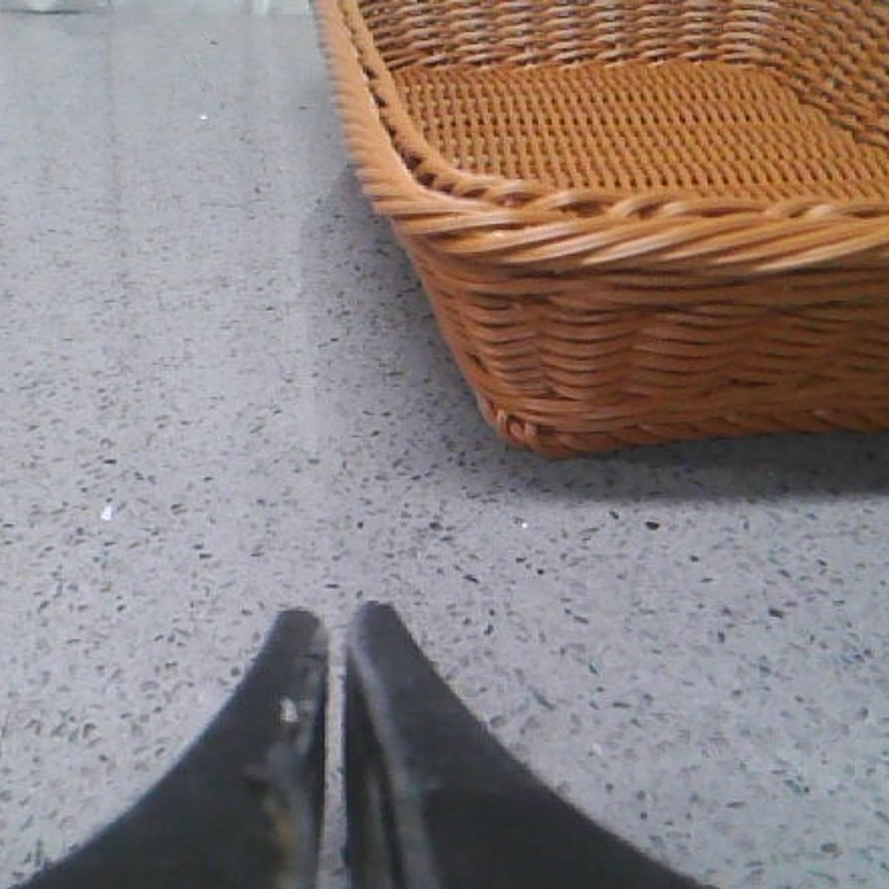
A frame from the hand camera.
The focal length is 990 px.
The arm brings its fingertips to the brown basket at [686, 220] by translating the gripper 2.4 in right, 1.9 in up and 2.9 in forward.
